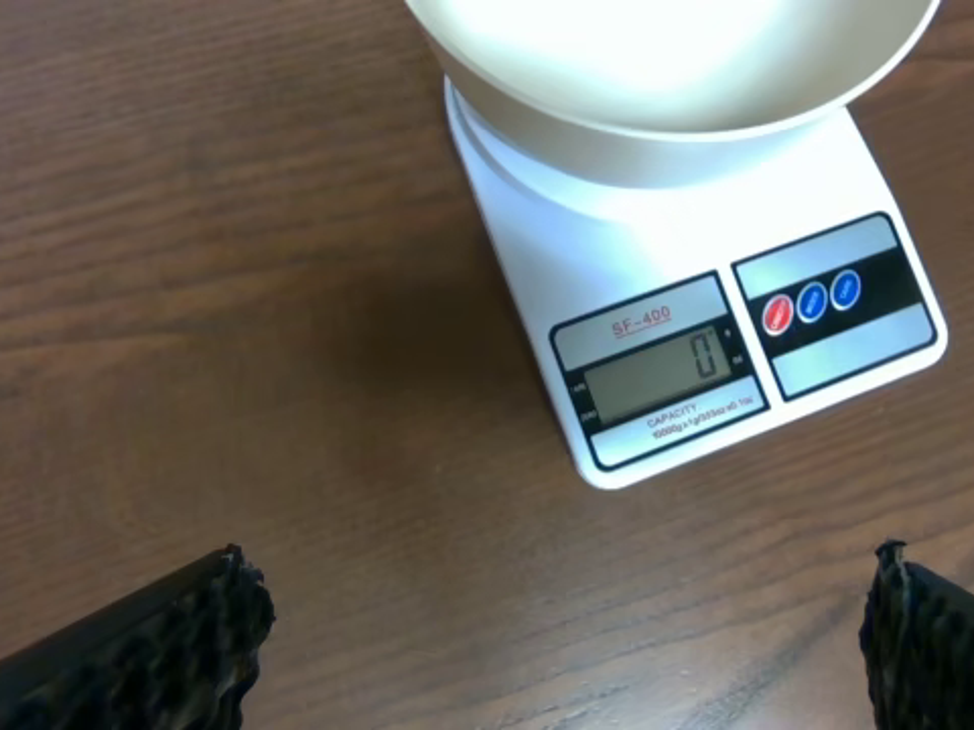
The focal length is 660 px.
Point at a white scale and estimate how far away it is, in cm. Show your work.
Position in the image: (725, 301)
Edge pixels: (512, 294), (870, 156)
Size in pixels = sqrt((870 - 512)^2 + (294 - 156)^2) = 384 px
Physical size: about 15.1 cm
Distance from the camera = focal length * physical size / size in pixels = 660 * 15.1 / 384 = 26.0 cm
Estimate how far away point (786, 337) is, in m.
0.245
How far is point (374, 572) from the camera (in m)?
0.235
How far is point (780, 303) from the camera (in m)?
0.246
